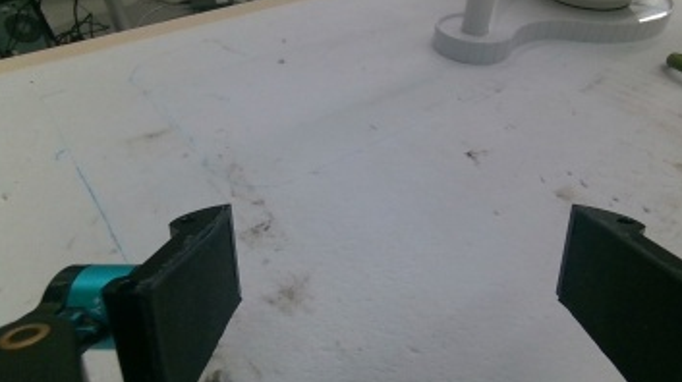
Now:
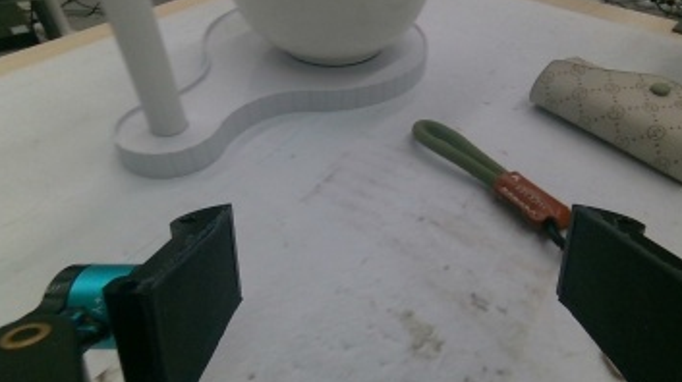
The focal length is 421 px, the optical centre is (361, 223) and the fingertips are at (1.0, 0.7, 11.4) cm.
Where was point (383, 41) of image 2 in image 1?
out of view
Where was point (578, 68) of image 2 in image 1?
out of view
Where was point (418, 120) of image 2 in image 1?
[672, 53]
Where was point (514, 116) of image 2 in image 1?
out of view
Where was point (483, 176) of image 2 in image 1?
out of view
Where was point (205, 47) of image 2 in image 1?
out of view
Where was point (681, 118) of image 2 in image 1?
out of view
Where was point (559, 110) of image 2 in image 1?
out of view
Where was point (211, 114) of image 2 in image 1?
[506, 26]
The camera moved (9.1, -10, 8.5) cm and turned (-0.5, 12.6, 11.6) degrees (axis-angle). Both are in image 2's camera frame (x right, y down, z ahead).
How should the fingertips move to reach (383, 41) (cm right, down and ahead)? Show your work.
In image 1: out of view, so can't triangulate
Depth by eye: about 27.1 cm
Right of the camera = (x - centre x) * depth / focal length = (383 - 361) * 27.1 / 421 = 1.4 cm
Down from the camera = (y - centre y) * depth / focal length = (41 - 223) * 27.1 / 421 = -11.7 cm
Offset = (right, down, depth) - fingertips = (1.4, -11.7, 27.1) - (1.0, 0.7, 11.4) = (0.4, -12.4, 15.7) cm
Between the fingers? no
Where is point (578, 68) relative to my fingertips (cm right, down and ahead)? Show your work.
In image 1: out of view, so can't triangulate
Depth by eye: about 26.6 cm
Right of the camera: about 13.9 cm
Down from the camera: about -9.9 cm
Offset = (right, down, depth) - fingertips = (13.9, -9.9, 26.6) - (1.0, 0.7, 11.4) = (12.9, -10.6, 15.2) cm
Between the fingers? no
